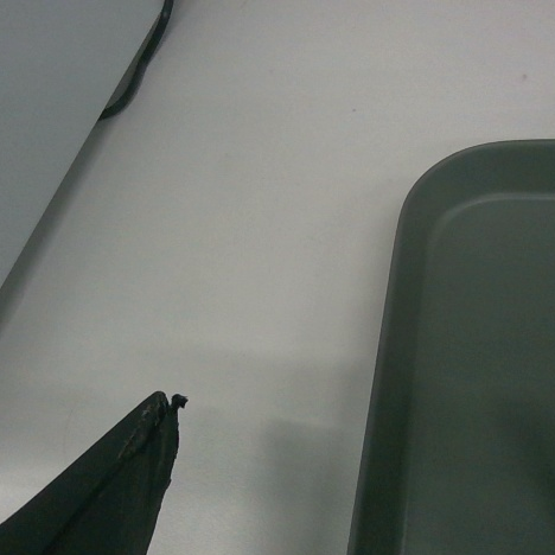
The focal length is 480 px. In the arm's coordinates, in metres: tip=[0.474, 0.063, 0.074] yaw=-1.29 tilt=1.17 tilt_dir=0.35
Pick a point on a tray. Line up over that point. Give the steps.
Tray: pixel (541, 273)
Spot straight below the gripper: (377, 443)
Gap right in the picture ≈ 0.054 m
Gap up in the picture ≈ 0.050 m
Picture right, in the arm's axes = (cos(yaw), sin(yaw)) = (cos(-1.29), sin(-1.29)) = (0.277, -0.961)
Picture up, in the arm's axes = (-sin(yaw), cos(yaw)) = (0.961, 0.277)
Move = gap right * picture right + gap up * picture up = 0.054 * (0.277, -0.961) + 0.050 * (0.961, 0.277) = (0.063, -0.038) m
New position = tip + move = (0.474, 0.063) + (0.063, -0.038) = (0.537, 0.025) m
Length of the move = sqrt(0.063^2 + (-0.038)^2) = 0.074 m
Lined up already (within 0.02 m)? 0.074 >= 0.02, so no
